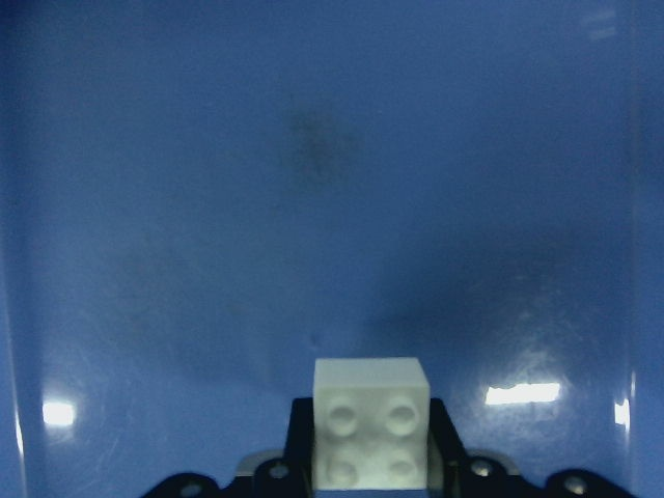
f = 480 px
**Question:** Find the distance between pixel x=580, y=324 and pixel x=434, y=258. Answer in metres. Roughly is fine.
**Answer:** 0.05 m

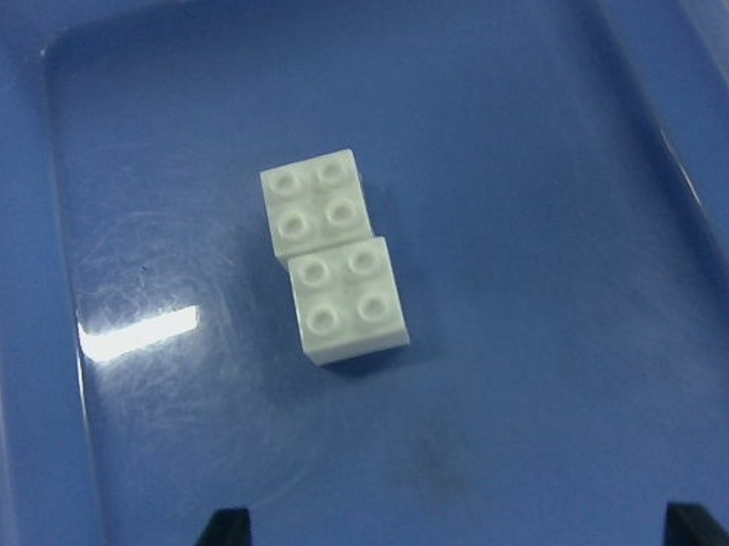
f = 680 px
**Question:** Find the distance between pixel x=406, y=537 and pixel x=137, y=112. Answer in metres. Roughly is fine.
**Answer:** 0.19 m

